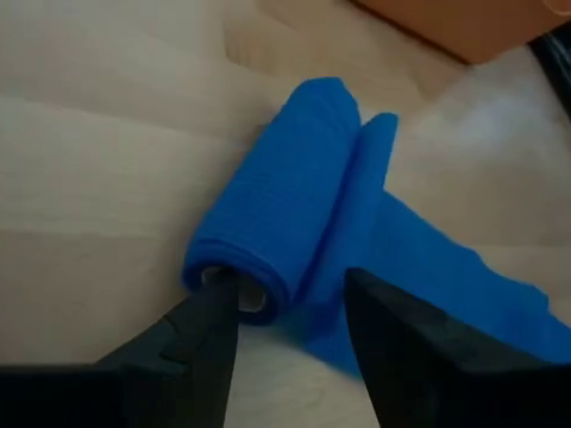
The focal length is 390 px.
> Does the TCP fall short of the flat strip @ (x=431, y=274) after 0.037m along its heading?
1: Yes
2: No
1
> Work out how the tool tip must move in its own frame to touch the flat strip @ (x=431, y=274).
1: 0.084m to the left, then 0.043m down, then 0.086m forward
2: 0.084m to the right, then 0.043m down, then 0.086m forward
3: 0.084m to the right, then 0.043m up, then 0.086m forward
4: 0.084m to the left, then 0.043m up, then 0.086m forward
2
